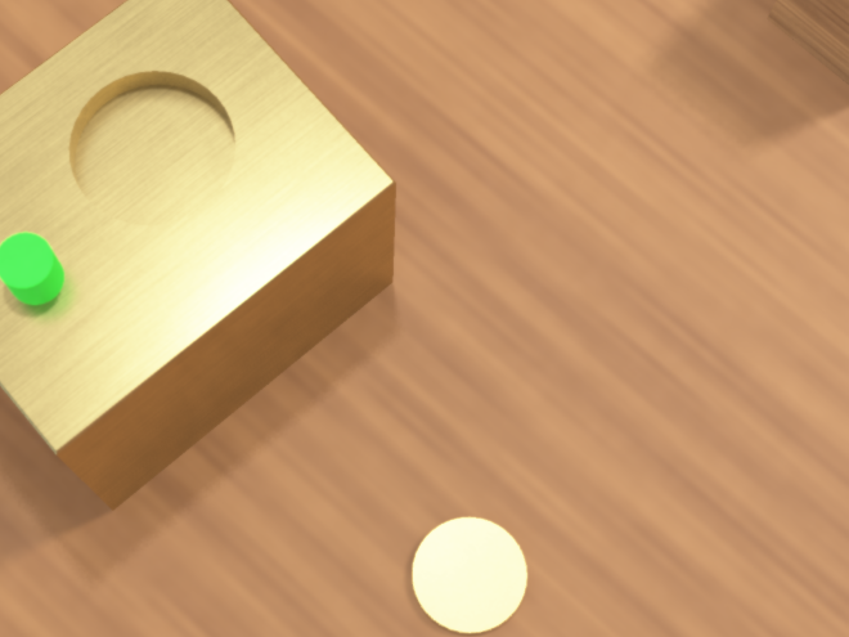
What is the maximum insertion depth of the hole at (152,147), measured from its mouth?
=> 6 mm
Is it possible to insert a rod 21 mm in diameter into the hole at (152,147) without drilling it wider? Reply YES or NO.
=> YES
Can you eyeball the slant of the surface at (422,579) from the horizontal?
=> 0 degrees
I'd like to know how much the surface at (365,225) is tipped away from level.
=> 90 degrees
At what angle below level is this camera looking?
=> 74 degrees
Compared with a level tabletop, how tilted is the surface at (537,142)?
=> 0 degrees
